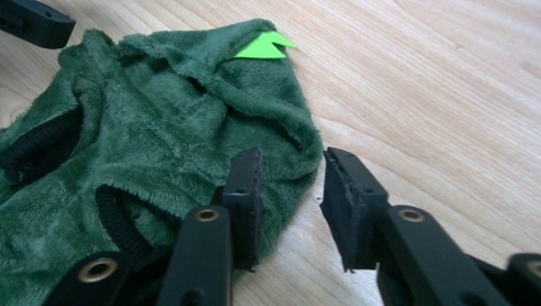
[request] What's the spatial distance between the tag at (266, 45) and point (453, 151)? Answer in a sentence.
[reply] distance from the tag at (266, 45) to point (453, 151) is roughly 11.9 cm
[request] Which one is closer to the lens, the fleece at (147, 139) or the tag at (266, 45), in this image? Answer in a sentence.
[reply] When the fleece at (147, 139) and the tag at (266, 45) are compared by distance to the camera, the closer is the fleece.
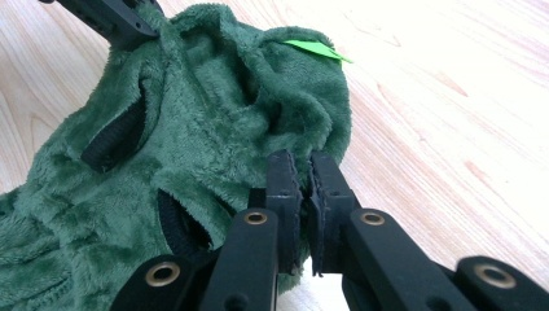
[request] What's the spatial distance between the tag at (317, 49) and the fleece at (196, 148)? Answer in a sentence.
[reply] distance from the tag at (317, 49) to the fleece at (196, 148) is roughly 7.8 cm
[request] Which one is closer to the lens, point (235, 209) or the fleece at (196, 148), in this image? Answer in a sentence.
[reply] When point (235, 209) and the fleece at (196, 148) are compared by distance to the camera, the closer is point (235, 209).
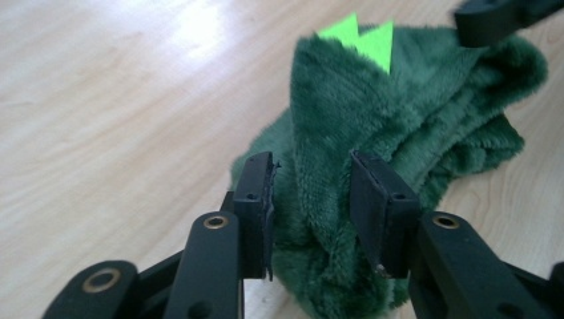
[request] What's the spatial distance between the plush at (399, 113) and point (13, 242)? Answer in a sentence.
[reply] distance from the plush at (399, 113) to point (13, 242) is roughly 21.0 cm
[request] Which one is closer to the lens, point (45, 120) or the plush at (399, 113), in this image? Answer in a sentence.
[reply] When point (45, 120) and the plush at (399, 113) are compared by distance to the camera, the closer is the plush at (399, 113).
